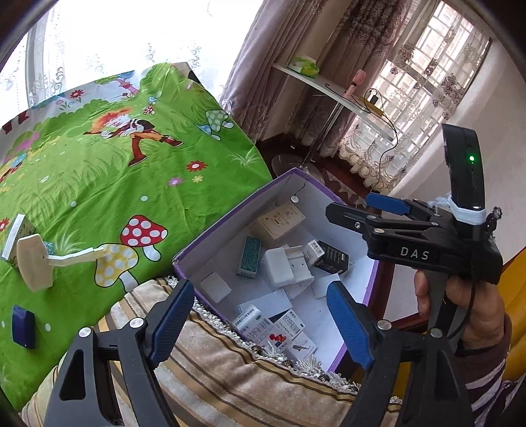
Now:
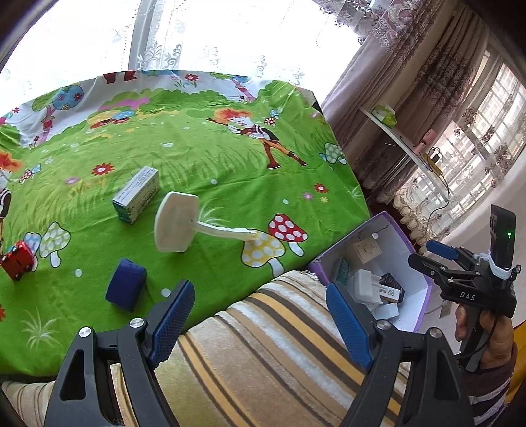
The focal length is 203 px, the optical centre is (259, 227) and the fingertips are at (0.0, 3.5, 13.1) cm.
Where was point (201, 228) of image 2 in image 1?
[52, 262]
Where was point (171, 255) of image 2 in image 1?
[45, 291]
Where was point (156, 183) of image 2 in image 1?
[29, 226]
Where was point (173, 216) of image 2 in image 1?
[30, 258]
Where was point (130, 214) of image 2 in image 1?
[15, 264]
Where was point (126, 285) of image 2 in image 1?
[20, 328]
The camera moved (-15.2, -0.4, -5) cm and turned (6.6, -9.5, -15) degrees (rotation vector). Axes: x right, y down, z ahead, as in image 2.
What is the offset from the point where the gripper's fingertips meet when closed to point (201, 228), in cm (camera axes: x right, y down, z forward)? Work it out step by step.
Match in image 1: (52, 262)
Lens distortion: too large to triangulate
Estimated depth ≈ 22.1 cm
Right of the camera ≈ -6.5 cm
Down from the camera ≈ 0.2 cm
Offset = (right, down, depth) - fingertips = (-6.5, 0.2, 22.1) - (0.0, 3.5, 13.1) = (-6.5, -3.3, 9.0) cm
Between the fingers? no
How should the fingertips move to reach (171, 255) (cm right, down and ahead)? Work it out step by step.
Match in image 1: (45, 291)
Lens distortion: too large to triangulate
Estimated depth ≈ 21.8 cm
Right of the camera ≈ -10.2 cm
Down from the camera ≈ 3.3 cm
Offset = (right, down, depth) - fingertips = (-10.2, 3.3, 21.8) - (0.0, 3.5, 13.1) = (-10.2, -0.2, 8.7) cm
Between the fingers? no
